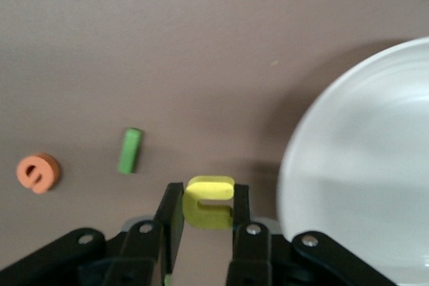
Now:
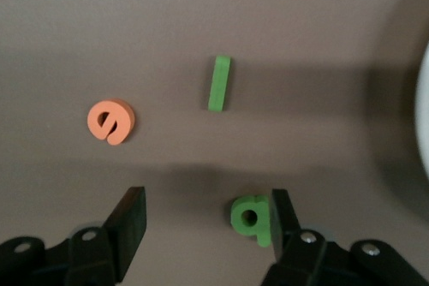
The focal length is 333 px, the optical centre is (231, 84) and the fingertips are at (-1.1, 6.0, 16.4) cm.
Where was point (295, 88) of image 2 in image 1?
[192, 161]
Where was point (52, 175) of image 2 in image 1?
out of view
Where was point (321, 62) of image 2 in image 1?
[214, 142]
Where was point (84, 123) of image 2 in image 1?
[13, 173]
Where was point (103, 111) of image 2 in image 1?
[30, 164]
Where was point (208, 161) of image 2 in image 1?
[117, 212]
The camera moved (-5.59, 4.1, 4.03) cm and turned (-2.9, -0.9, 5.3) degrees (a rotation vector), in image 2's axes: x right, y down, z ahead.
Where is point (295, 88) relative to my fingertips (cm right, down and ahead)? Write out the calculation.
In image 1: (192, 161)
Lens distortion: small
Corrected for the turn = (192, 161) rotated by (2.9, 0.9, -5.3) degrees = (204, 146)
Disparity in x = 204 - 295 = -91 px
Pixels from centre = 204 - 231 = -27 px
Depth = (focal length * move right - pixels from centre * move ahead) / disparity = (333 * (-5.59) - (-27) * 4.03) / (-91) = (-1861.47 - (-108.81)) / (-91) = -1752.66 / (-91) = 19.3 cm
Right of the camera = (x - centre x) * depth / focal length = (295 - 231) * 19.3 / 333 = 3.7 cm
Down from the camera = (y - centre y) * depth / focal length = (88 - 84) * 19.3 / 333 = 0.2 cm
From the fingertips = (right, down, depth) - fingertips = (3.7, 0.2, 19.3) - (-1.1, 6.0, 16.4) = (4.8, -5.8, 2.9) cm
If I closed now, would that point be between the fingertips? no
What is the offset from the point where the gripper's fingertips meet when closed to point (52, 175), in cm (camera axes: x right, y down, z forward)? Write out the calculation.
In image 1: out of view, so can't triangulate
Depth by eye ~ 20.9 cm
Right of the camera ~ -11.4 cm
Down from the camera ~ 5.8 cm
From the fingertips = (right, down, depth) - fingertips = (-11.4, 5.8, 20.9) - (-1.1, 6.0, 16.4) = (-10.3, -0.2, 4.5) cm
If I closed now, would that point be between the fingertips? no
